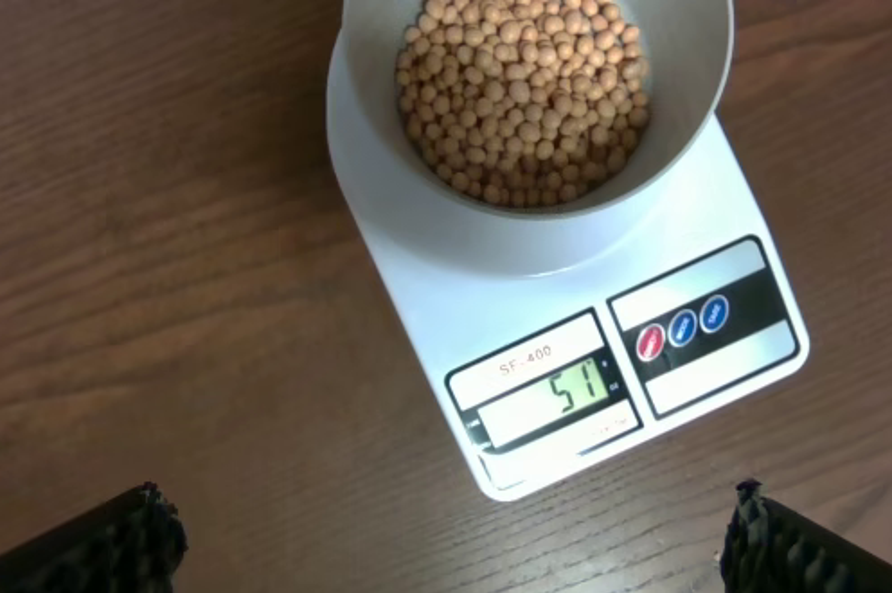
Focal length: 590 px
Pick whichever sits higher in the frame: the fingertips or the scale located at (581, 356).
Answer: the scale located at (581, 356)
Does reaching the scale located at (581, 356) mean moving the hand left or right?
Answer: right
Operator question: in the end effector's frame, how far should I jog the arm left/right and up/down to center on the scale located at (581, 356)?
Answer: 5.2 cm to the right / 4.6 cm down
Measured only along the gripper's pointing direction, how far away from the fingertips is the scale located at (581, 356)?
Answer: around 14.0 cm
